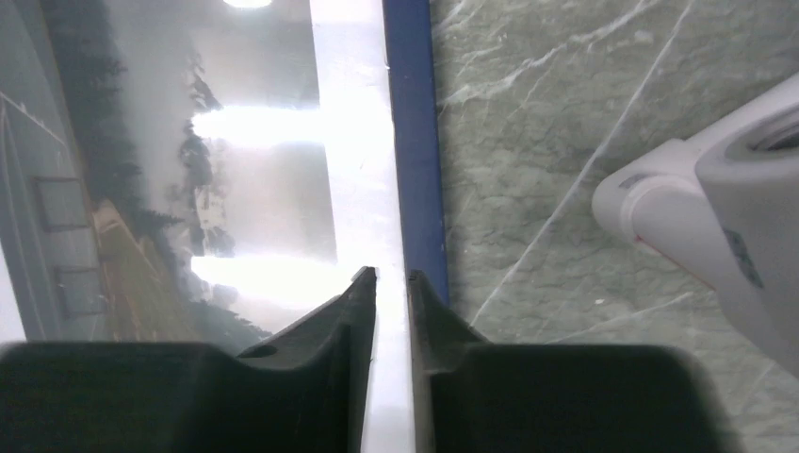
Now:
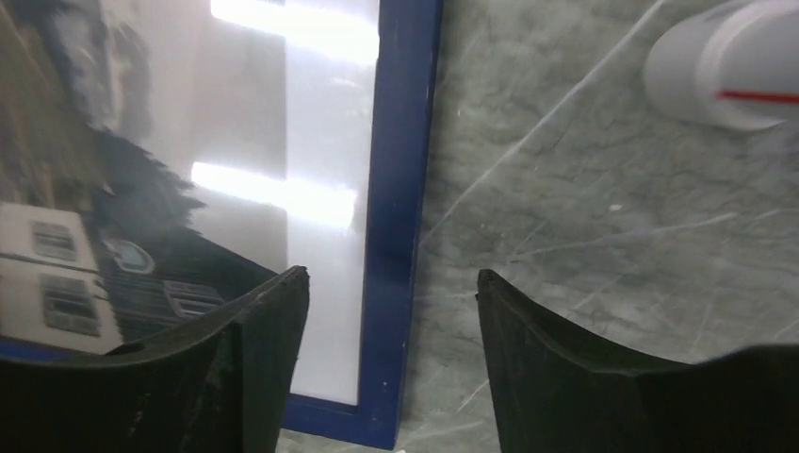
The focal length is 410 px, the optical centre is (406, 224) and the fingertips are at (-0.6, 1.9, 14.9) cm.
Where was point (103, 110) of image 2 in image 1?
[200, 288]
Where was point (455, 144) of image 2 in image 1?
[468, 273]
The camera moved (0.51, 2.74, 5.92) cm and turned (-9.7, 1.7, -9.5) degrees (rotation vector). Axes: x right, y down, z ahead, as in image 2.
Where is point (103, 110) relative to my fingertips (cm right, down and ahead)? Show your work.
Same point in image 1: (200, 288)
Lens distortion: small
Corrected for the turn = (200, 288) rotated by (9.7, -1.7, 9.5) degrees = (184, 183)
Shift in x = 184 - 103 = 81 px
Pixels from centre = 184 - 406 = -222 px
Depth = (focal length * move right - pixels from centre * move ahead) / shift = (410 * 0.51 - (-222) * 5.92) / 81 = (209.1 - (-1314.24)) / 81 = 1523.34 / 81 = 18.8 cm
Right of the camera ~ -14.1 cm
Down from the camera ~ -5.3 cm
Offset = (right, down, depth) - fingertips = (-14.1, -5.3, 18.8) - (-0.6, 1.9, 14.9) = (-13.5, -7.2, 3.9) cm
If I closed now, would that point be between the fingertips? no
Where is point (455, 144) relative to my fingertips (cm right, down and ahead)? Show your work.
Same point in image 1: (468, 273)
Lens distortion: small
Corrected for the turn = (468, 273) rotated by (9.7, -1.7, 9.5) degrees = (452, 212)
Shift in y = 212 - 144 = 68 px
Pixels from centre = 212 - 224 = -12 px
Depth = (focal length * move down - pixels from centre * move ahead) / shift = (410 * 2.74 - (-12) * 5.92) / 68 = (1123.4 - (-71.04)) / 68 = 1194.44 / 68 = 17.6 cm
Right of the camera = (x - centre x) * depth / focal length = (455 - 406) * 17.6 / 410 = 2.1 cm
Down from the camera = (y - centre y) * depth / focal length = (144 - 224) * 17.6 / 410 = -3.4 cm
Offset = (right, down, depth) - fingertips = (2.1, -3.4, 17.6) - (-0.6, 1.9, 14.9) = (2.7, -5.3, 2.7) cm
If I closed now, would that point be between the fingertips? no
